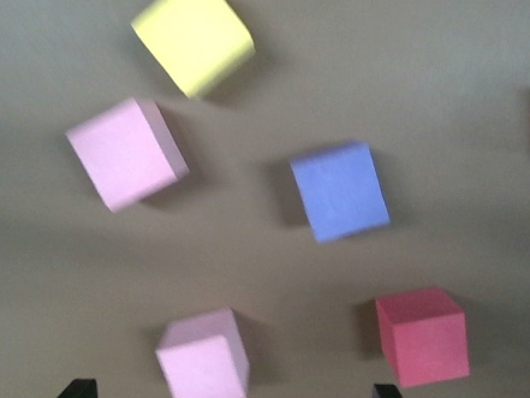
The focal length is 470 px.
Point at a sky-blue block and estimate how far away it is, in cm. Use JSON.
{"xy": [337, 178], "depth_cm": 35.2}
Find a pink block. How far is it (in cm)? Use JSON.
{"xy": [125, 148], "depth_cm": 34.6}
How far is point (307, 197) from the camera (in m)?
0.356
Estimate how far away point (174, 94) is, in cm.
39.5
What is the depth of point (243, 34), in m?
0.327
